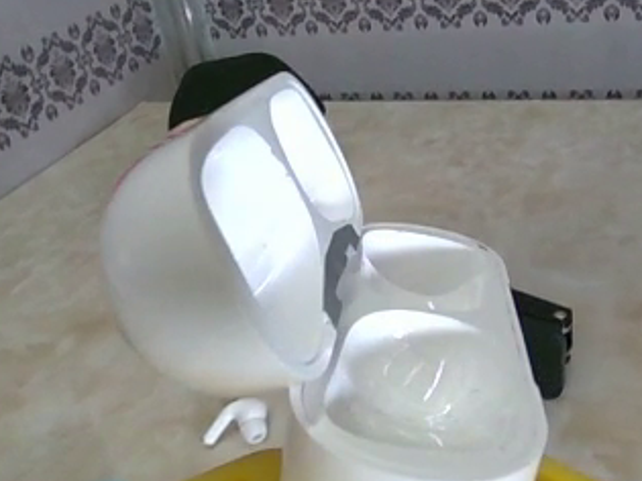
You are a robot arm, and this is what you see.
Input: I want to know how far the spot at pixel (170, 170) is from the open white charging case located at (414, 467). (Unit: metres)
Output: 0.028 metres
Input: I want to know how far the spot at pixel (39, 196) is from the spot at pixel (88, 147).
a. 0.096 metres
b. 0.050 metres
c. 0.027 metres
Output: a
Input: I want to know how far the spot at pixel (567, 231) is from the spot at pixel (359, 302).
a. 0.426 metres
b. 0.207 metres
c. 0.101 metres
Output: a
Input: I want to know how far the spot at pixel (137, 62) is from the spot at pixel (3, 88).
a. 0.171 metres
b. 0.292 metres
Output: a
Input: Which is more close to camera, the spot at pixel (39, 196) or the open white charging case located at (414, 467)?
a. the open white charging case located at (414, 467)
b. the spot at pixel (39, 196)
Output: a
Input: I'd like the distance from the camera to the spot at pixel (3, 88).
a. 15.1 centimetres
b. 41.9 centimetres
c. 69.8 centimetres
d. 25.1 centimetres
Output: c
